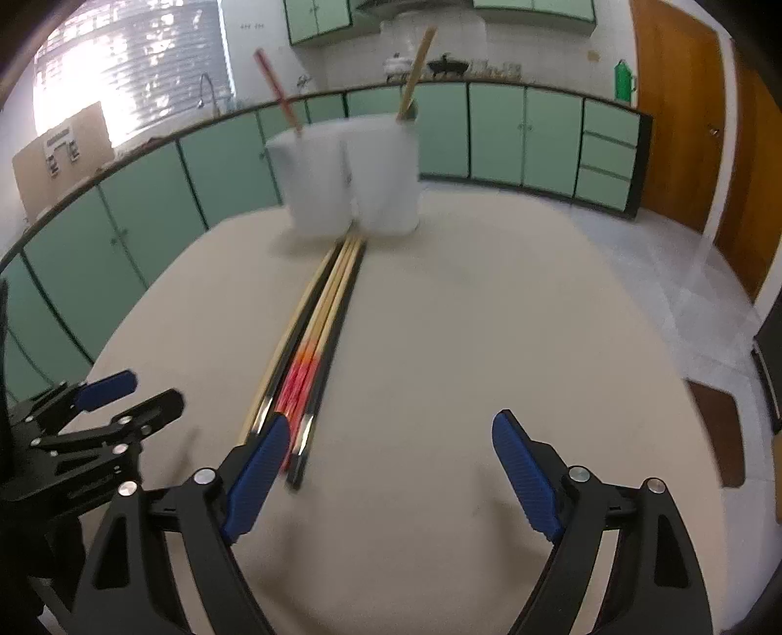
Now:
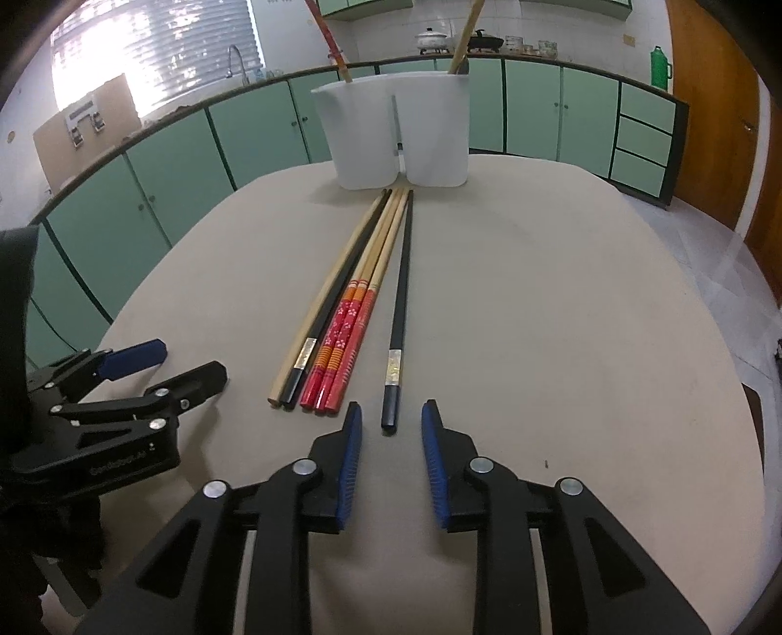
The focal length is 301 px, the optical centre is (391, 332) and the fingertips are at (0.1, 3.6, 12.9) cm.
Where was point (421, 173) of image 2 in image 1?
[373, 219]
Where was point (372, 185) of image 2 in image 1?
[327, 233]
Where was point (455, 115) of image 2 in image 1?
[402, 162]
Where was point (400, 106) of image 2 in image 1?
[350, 157]
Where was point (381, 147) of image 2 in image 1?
[334, 197]
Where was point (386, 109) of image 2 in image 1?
[337, 160]
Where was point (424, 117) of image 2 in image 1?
[373, 167]
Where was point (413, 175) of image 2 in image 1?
[366, 221]
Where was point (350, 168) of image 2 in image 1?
[305, 218]
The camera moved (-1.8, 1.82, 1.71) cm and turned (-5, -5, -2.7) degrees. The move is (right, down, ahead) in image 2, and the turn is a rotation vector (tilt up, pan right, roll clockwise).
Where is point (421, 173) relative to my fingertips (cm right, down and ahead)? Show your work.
Same point in image 1: (373, 219)
Lens distortion: too large to triangulate
Estimated depth ≈ 27.6 cm
Right of the camera ≈ 3.1 cm
Down from the camera ≈ -16.3 cm
Offset = (right, down, depth) - fingertips = (3.1, -16.3, 27.6) - (0.1, 3.6, 12.9) = (3.0, -19.9, 14.7) cm
If I closed now, would that point be between the fingertips? no
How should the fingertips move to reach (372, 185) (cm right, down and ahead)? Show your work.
Same point in image 1: (327, 233)
Lens distortion: too large to triangulate
Estimated depth ≈ 29.5 cm
Right of the camera ≈ -2.0 cm
Down from the camera ≈ -15.8 cm
Offset = (right, down, depth) - fingertips = (-2.0, -15.8, 29.5) - (0.1, 3.6, 12.9) = (-2.1, -19.4, 16.6) cm
If I closed now, would that point be between the fingertips? no
